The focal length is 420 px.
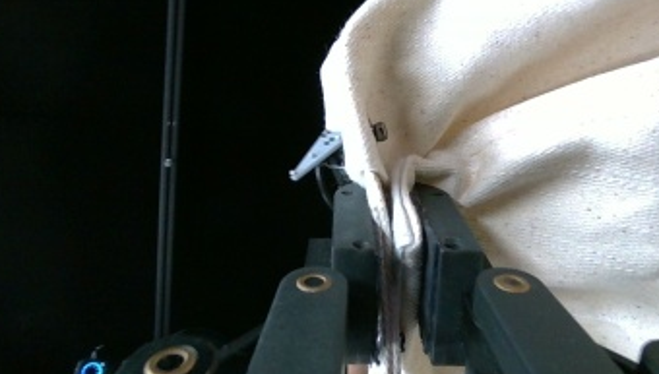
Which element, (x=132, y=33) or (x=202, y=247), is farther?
(x=202, y=247)

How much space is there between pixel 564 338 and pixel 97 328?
1.484 metres

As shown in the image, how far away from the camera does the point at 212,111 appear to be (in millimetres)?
1222

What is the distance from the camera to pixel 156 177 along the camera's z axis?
1.221 meters

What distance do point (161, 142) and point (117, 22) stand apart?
1.061 feet

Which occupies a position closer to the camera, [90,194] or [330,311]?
[330,311]

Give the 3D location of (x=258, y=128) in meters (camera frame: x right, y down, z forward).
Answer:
(-0.210, -0.174, 1.272)

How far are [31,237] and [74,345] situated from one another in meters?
0.354

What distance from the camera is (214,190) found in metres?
1.272

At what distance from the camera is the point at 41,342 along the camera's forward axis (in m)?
1.255

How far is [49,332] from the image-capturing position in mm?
1254

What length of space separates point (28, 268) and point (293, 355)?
1.426 metres

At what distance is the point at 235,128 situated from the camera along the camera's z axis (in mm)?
1250

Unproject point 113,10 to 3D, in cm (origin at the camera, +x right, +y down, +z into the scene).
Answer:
(-55.2, -45.2, 110.4)

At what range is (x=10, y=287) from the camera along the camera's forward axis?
1199mm

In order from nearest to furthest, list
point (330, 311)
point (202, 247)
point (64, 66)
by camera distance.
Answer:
point (330, 311) → point (64, 66) → point (202, 247)

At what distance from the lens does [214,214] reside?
4.226ft

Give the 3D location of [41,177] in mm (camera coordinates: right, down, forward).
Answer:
(-769, -26, 1159)

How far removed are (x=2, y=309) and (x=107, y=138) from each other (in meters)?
0.562

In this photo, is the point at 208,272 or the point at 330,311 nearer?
the point at 330,311

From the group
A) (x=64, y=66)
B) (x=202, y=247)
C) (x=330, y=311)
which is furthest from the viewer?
(x=202, y=247)

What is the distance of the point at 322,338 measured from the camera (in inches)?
2.38

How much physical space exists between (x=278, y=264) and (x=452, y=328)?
1.337 meters
